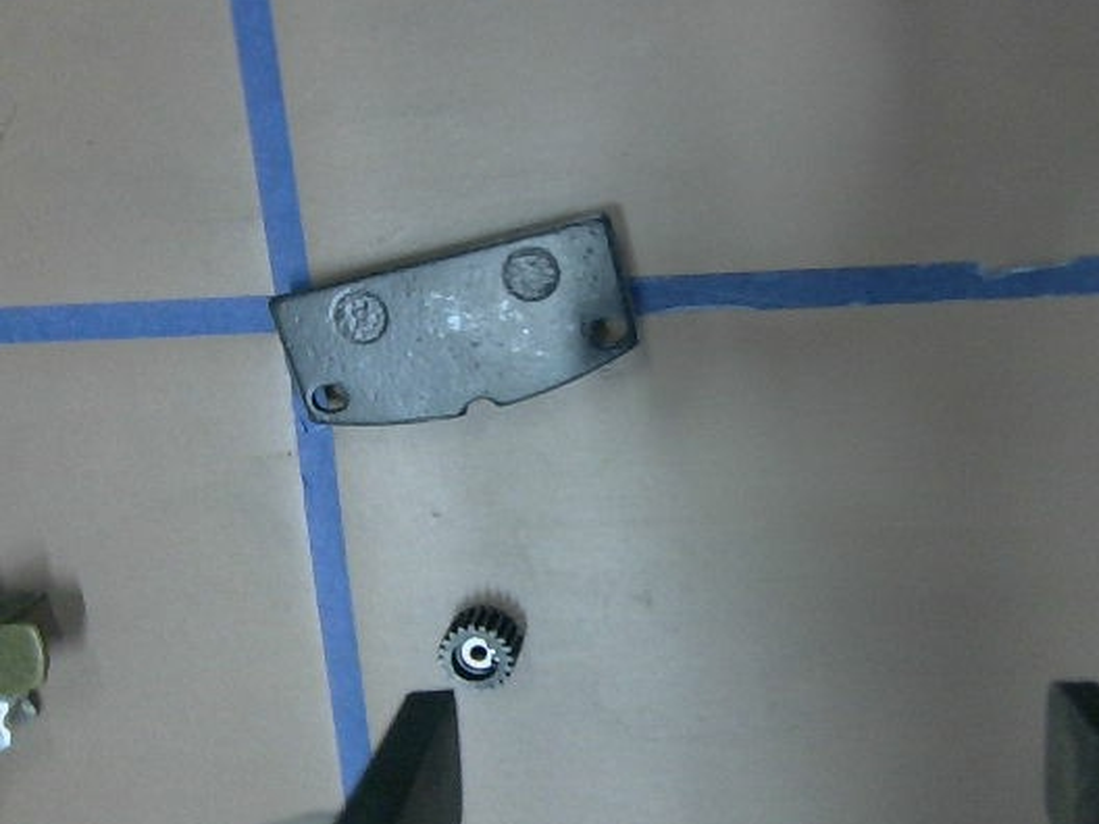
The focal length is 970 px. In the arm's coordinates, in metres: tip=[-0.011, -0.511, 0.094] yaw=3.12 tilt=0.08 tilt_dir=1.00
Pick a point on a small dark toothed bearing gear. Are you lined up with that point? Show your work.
Small dark toothed bearing gear: pixel (483, 637)
Going straight down, the gripper lands at: (734, 503)
Offset right in the image ~ -0.069 m
Offset up in the image ~ -0.036 m
Image right, in the arm's axes = (cos(yaw), sin(yaw)) = (cos(3.12), sin(3.12)) = (-1.000, 0.022)
Image up, in the arm's axes = (-sin(yaw), cos(yaw)) = (-0.022, -1.000)
Move = offset right * image right + offset up * image up = -0.069 * (-1.000, 0.022) + (-0.036) * (-0.022, -1.000) = (0.070, 0.034) m
Target = tip + move = (-0.011, -0.511) + (0.070, 0.034) = (0.059, -0.477) m
Length of the move = sqrt(0.070**2 + 0.034**2) = 0.078 m
Lined up (within 0.02 m)? 0.078 >= 0.02, so no
